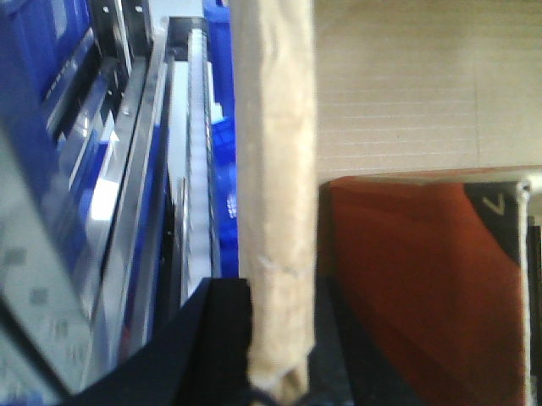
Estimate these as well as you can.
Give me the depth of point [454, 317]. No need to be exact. Estimated at 6 in.
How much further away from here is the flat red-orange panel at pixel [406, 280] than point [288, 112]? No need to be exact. The flat red-orange panel at pixel [406, 280] is 4 in farther back.
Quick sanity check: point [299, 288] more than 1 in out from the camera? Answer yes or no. Yes.
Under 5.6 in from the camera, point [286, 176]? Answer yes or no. Yes.
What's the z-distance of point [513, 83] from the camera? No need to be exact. About 11 in from the camera.
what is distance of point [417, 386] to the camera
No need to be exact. 7 in.
